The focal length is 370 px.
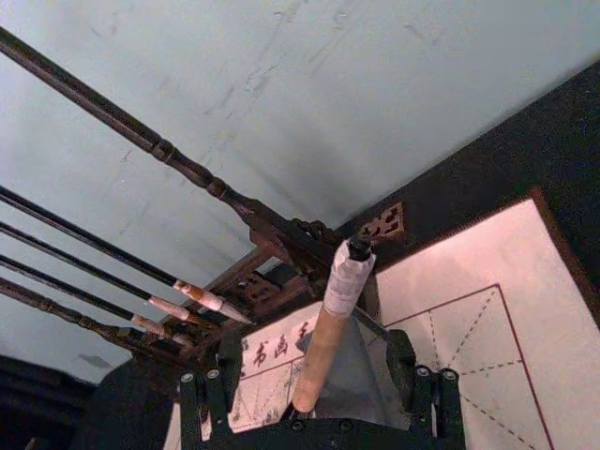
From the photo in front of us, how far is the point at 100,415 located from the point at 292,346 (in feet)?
2.002

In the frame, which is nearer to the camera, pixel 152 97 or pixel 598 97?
pixel 598 97

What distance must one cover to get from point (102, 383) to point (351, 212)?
0.775m

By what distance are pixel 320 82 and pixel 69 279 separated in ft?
1.649

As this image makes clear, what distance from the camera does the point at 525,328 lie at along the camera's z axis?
0.681 feet

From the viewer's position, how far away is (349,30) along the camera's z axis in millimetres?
273

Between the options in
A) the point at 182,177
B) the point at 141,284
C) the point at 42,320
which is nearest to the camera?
the point at 182,177

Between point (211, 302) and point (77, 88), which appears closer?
point (77, 88)

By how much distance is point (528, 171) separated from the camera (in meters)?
0.263

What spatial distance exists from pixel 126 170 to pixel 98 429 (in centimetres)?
58.5

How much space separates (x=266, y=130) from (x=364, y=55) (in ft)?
0.354

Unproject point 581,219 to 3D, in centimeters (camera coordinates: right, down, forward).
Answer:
(16.8, -0.3, 21.6)

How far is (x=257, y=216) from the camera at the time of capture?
0.831ft

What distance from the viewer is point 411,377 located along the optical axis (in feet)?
0.463

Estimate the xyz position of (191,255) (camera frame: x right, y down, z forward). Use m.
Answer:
(-0.143, 0.040, 0.496)

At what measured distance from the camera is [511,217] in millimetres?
250

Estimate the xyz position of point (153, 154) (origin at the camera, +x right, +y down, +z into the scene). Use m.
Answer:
(-0.089, -0.044, 0.226)

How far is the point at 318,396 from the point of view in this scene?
194 mm

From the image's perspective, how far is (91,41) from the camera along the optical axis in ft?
0.965

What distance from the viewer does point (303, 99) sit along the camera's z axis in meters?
0.317

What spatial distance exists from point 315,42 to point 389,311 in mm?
217

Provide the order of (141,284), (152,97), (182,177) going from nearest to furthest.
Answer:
(152,97) → (182,177) → (141,284)

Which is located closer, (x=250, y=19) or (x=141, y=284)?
(x=250, y=19)
